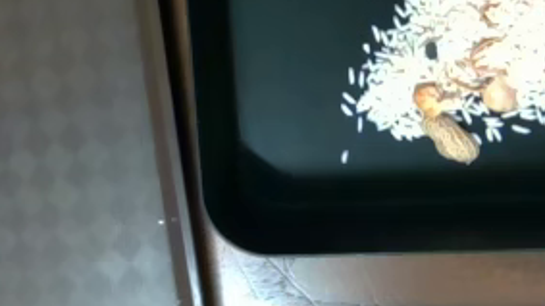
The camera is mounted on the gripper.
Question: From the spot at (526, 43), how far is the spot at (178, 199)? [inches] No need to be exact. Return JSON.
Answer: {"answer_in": 6}

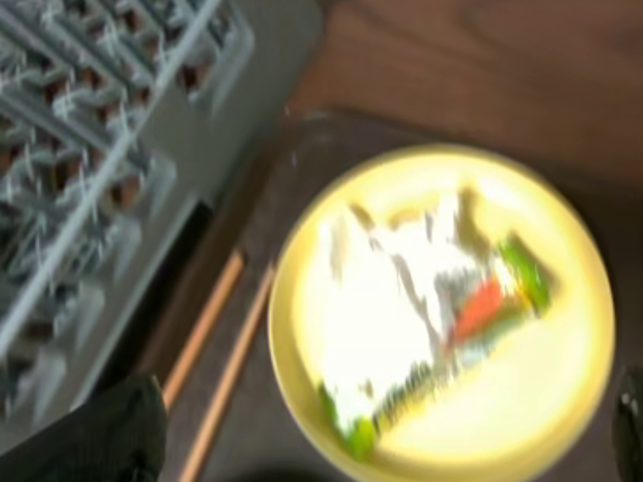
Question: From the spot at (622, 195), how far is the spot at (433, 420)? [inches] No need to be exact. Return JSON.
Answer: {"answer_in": 7}

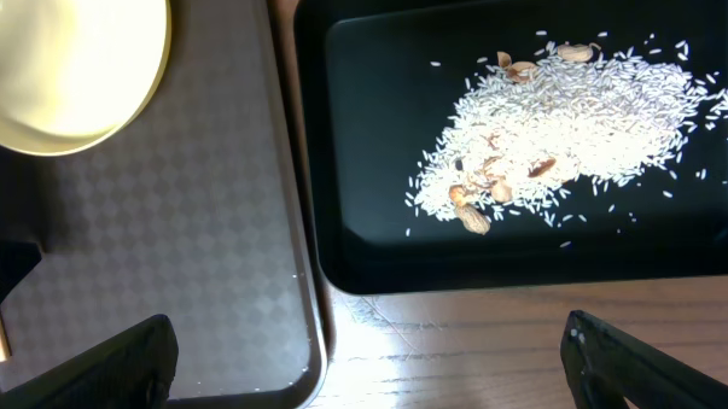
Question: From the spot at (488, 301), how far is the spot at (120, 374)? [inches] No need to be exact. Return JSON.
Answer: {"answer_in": 9}

